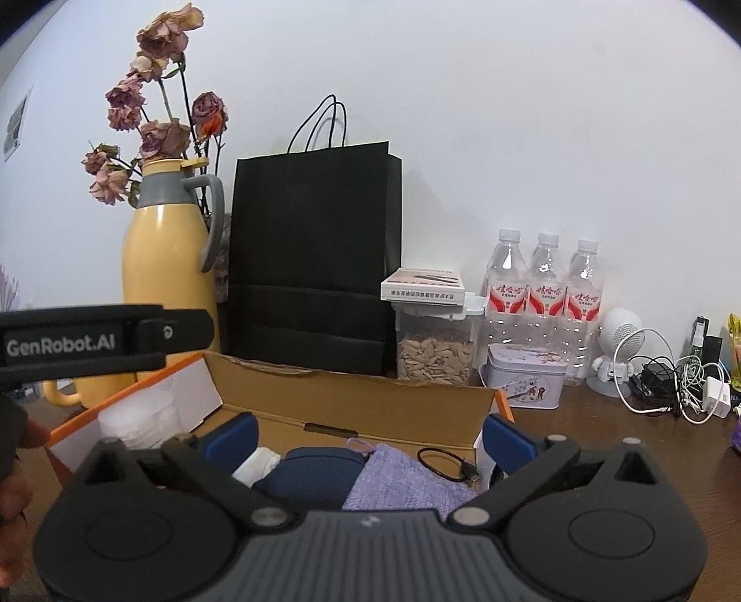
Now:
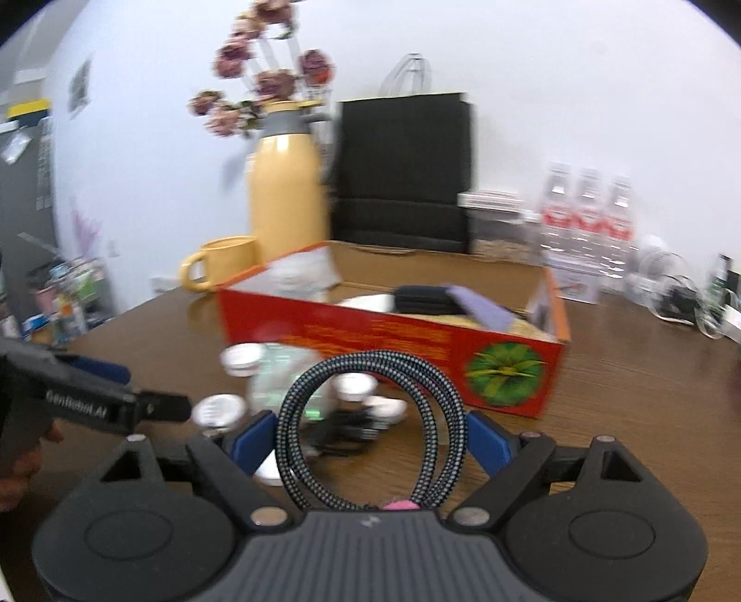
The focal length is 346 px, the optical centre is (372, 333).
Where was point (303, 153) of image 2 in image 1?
[182, 228]
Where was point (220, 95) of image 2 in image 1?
[113, 151]
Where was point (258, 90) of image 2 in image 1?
[143, 146]
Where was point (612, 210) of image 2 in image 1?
[575, 284]
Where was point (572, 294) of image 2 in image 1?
[526, 401]
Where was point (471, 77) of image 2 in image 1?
[399, 122]
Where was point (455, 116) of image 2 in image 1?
[378, 174]
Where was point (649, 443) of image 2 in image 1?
out of view
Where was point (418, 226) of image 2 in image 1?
[327, 321]
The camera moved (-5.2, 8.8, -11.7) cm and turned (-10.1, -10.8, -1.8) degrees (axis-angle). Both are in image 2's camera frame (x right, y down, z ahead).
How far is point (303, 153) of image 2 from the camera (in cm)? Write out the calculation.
Match in image 1: (182, 228)
Lens distortion: too large to triangulate
Depth ~ 49.6 cm
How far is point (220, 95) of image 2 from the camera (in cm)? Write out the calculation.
Match in image 1: (113, 151)
Lens distortion: too large to triangulate
Depth ~ 58.2 cm
